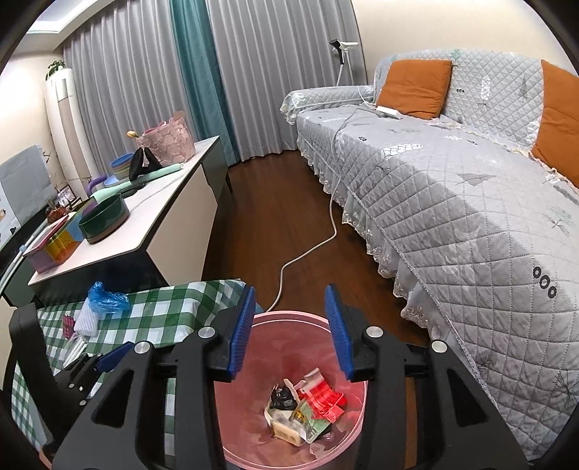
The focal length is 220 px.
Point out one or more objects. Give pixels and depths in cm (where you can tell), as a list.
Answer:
- black-and-white wrapper (282,398): 38.6 cm
- small tan block (286,432)
- sofa (470,203): 25.1 cm
- green-and-white packet (311,419): 31.9 cm
- red wrapper (324,396): 33.9 cm

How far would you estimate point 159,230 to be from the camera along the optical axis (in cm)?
39.8

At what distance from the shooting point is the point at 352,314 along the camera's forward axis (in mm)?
92

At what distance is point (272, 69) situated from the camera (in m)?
1.584

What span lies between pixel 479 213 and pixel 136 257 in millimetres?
557

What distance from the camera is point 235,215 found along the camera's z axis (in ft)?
4.005

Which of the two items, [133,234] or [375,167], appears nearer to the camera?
[133,234]

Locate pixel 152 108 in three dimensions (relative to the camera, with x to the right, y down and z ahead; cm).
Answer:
(-130.2, -122.4, 154.7)

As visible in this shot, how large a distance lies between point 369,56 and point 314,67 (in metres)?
0.549

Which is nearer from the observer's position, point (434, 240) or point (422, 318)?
point (434, 240)

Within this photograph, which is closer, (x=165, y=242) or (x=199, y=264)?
(x=165, y=242)

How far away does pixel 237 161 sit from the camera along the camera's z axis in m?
2.052

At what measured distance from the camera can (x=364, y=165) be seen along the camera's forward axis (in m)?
0.575

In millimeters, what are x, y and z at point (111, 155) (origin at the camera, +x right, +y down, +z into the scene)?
(-1867, -859, 1651)

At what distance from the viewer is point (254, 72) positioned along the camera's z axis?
1.583m

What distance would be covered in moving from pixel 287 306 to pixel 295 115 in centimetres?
128.3

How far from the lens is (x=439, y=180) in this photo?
31.6 centimetres

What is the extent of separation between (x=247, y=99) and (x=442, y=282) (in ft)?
6.706
